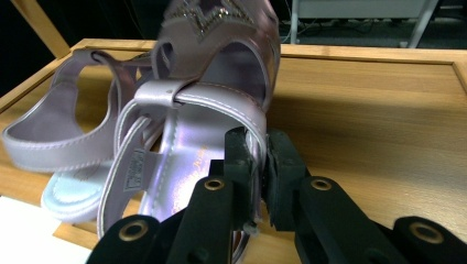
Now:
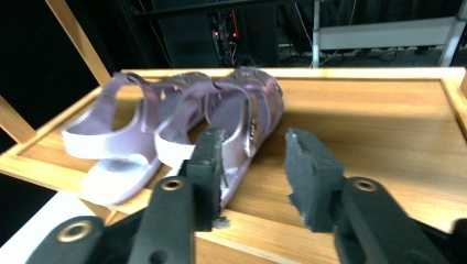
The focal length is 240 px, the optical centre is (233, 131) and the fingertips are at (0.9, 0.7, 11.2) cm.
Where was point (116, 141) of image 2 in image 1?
[84, 146]
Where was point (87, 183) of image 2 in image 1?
[48, 195]
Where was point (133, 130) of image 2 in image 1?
[107, 129]
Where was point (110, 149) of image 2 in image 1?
[77, 157]
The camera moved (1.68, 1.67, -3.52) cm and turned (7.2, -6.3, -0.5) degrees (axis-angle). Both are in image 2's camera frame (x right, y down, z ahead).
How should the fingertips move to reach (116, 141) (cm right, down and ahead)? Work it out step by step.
In image 1: (84, 146)
Lens distortion: small
Without the rotation = (84, 146) rotated by (-7.2, 6.3, 0.5) degrees = (116, 174)
Parallax in y = 174 - 141 = 33 px
Pixels from centre = 174 - 131 = 43 px
Depth = (focal length * move down - pixels from centre * move ahead) / parallax = (240 * 1.67 - 43 * (-3.52)) / 33 = (400.8 - (-151.36)) / 33 = 552.16 / 33 = 16.7 cm
Right of the camera = (x - centre x) * depth / focal length = (116 - 233) * 16.7 / 240 = -8.1 cm
Down from the camera = (y - centre y) * depth / focal length = (141 - 131) * 16.7 / 240 = 0.7 cm
From the fingertips = (right, down, depth) - fingertips = (-8.1, 0.7, 16.7) - (0.9, 0.7, 11.2) = (-9.0, 0.0, 5.5) cm
Would closing now pinch that exact spot? no
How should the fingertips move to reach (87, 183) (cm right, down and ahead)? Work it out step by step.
In image 1: (48, 195)
Lens distortion: small
Without the rotation = (48, 195) rotated by (-7.2, 6.3, 0.5) degrees = (80, 221)
Parallax in y = 221 - 183 = 38 px
Pixels from centre = 221 - 131 = 90 px
Depth = (focal length * move down - pixels from centre * move ahead) / parallax = (240 * 1.67 - 90 * (-3.52)) / 38 = (400.8 - (-316.8)) / 38 = 717.6 / 38 = 18.9 cm
Right of the camera = (x - centre x) * depth / focal length = (87 - 233) * 18.9 / 240 = -11.5 cm
Down from the camera = (y - centre y) * depth / focal length = (183 - 131) * 18.9 / 240 = 4.1 cm
From the fingertips = (right, down, depth) - fingertips = (-11.5, 4.1, 18.9) - (0.9, 0.7, 11.2) = (-12.4, 3.4, 7.7) cm
Would closing now pinch that exact spot? no
